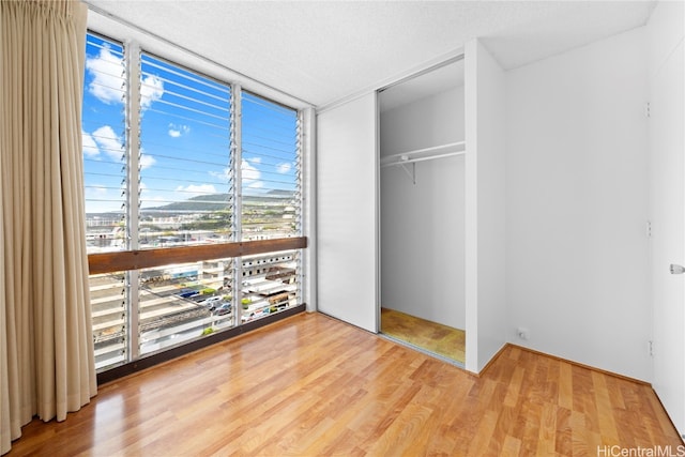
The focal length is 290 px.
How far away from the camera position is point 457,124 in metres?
2.94

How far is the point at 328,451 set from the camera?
1435 millimetres

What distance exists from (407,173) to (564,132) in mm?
1484

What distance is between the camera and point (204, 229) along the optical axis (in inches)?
102

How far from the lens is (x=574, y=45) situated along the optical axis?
2.19 m

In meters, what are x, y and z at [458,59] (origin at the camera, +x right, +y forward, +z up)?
(0.93, 2.29, 1.35)

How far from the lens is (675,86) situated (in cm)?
157

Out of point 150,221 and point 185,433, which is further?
point 150,221

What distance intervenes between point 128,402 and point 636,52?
4.10m

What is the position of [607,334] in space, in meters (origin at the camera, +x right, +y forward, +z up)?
(1.96, 2.12, -0.78)

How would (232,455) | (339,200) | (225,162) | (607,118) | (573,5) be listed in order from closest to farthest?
1. (232,455)
2. (573,5)
3. (607,118)
4. (225,162)
5. (339,200)

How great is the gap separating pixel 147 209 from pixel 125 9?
4.34ft

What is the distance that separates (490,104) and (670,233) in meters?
1.41

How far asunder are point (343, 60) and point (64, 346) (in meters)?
2.74

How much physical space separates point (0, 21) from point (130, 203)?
1.11 m

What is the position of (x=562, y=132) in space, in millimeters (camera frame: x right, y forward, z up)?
(1752, 2291, 767)

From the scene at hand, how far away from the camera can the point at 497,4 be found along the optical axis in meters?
1.79

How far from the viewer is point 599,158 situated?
213cm

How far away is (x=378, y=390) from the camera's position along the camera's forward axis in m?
1.94

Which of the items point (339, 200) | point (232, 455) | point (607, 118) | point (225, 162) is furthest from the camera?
point (339, 200)

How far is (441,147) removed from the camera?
2602mm

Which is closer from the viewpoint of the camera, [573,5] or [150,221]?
[573,5]

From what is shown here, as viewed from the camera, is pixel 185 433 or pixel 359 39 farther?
pixel 359 39
